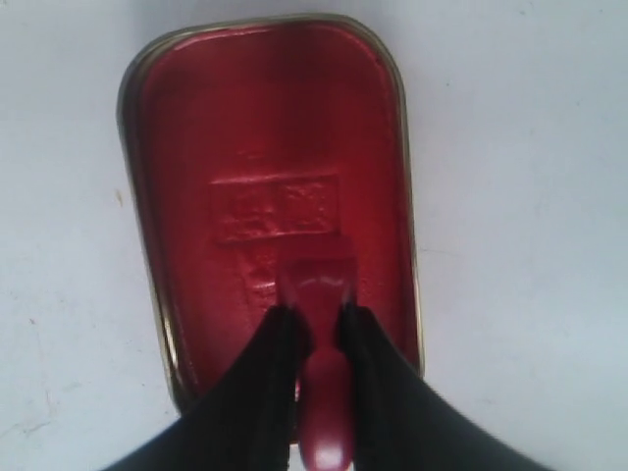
The depth of pixel (235, 279) is 0.168 metres.
Relative to the camera, pixel (128, 17) sits at a depth of 0.160 metres.
Looking through the camera, pixel (214, 287) is about 0.167 metres away.
The image puts pixel (140, 248) at a depth of 0.173 metres.
The camera is separated from pixel (78, 41) by 0.162 metres.
The distance between the lens and pixel (256, 235) is 0.164 metres.
Pixel (406, 35) is at a depth of 0.160 metres.
As the crow flies, pixel (406, 35) to pixel (140, 248) is 0.117 metres.
